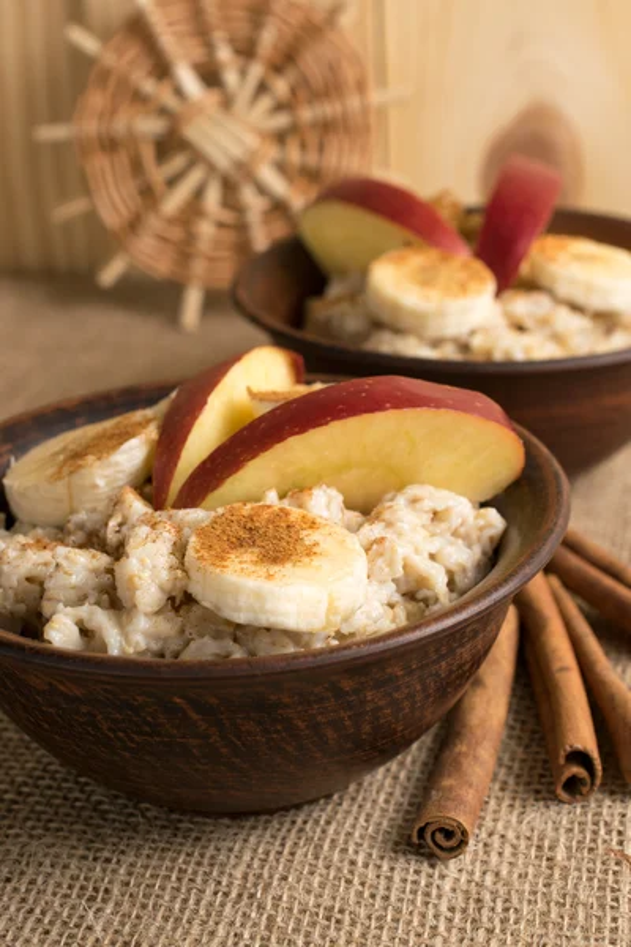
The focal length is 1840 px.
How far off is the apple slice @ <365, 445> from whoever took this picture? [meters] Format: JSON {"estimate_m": 0.363}
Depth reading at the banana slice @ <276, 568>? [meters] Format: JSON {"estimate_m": 0.327}
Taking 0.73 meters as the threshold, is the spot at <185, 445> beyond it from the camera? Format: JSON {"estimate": false}
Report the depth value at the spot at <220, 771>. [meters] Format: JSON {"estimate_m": 0.336}
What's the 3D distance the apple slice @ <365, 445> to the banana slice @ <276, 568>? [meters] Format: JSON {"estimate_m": 0.045}
